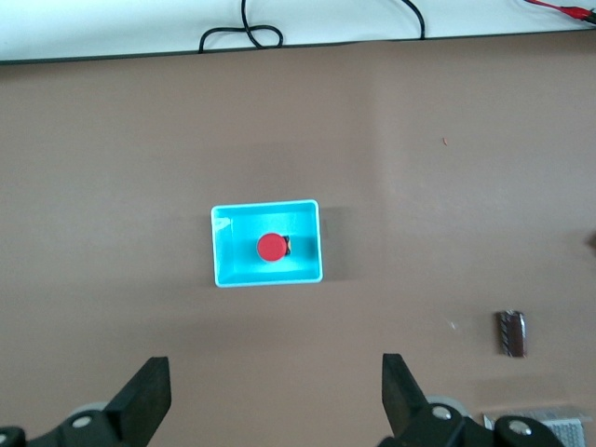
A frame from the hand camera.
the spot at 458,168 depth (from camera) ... 21.1 inches
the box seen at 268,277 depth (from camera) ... 20.2 inches
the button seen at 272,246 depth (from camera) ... 18.5 inches
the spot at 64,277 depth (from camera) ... 22.2 inches
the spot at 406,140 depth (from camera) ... 21.3 inches
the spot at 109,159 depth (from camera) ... 22.3 inches
